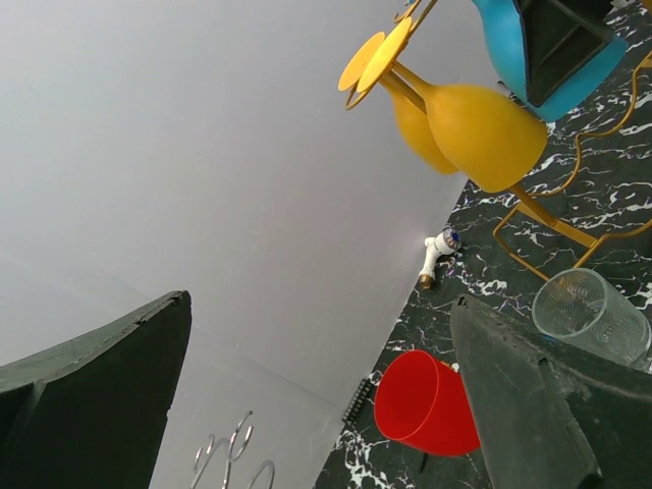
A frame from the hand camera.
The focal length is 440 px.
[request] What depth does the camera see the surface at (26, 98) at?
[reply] 0.562 m.
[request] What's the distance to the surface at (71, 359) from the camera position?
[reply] 0.088 m.
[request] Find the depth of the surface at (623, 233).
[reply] 0.462 m.
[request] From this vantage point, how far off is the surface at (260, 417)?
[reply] 0.674 m.
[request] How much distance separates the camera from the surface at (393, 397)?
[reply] 0.429 m.
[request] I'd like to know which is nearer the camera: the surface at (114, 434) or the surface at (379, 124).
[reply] The surface at (114, 434).
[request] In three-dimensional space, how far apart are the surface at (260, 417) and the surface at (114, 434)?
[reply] 0.622 m.
